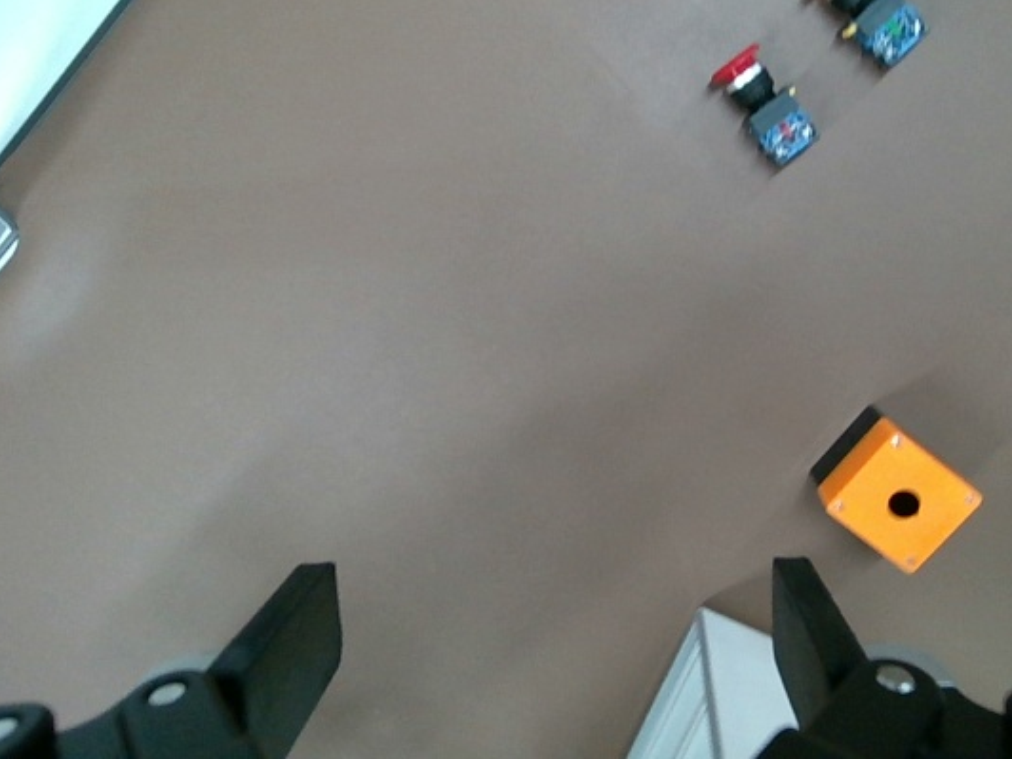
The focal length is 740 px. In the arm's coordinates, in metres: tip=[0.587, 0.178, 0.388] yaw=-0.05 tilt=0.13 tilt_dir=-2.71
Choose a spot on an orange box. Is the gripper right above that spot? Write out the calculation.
Orange box: at (885, 487)
Where the gripper would land: (642, 294)
Error right in the picture ~ 0.166 m
Error up in the picture ~ -0.122 m
Picture right, in the arm's axes = (cos(yaw), sin(yaw)) = (cos(-0.05), sin(-0.05)) = (0.999, -0.050)
Picture up, in the arm's axes = (-sin(yaw), cos(yaw)) = (0.050, 0.999)
Move = error right * picture right + error up * picture up = 0.166 * (0.999, -0.050) + (-0.122) * (0.050, 0.999) = (0.160, -0.130) m
Goal = tip + move = (0.587, 0.178) + (0.160, -0.130) = (0.747, 0.048) m
Distance to move = sqrt(0.160**2 + (-0.130)**2) = 0.206 m
Lined up (within 0.02 m)? 0.206 >= 0.02, so no
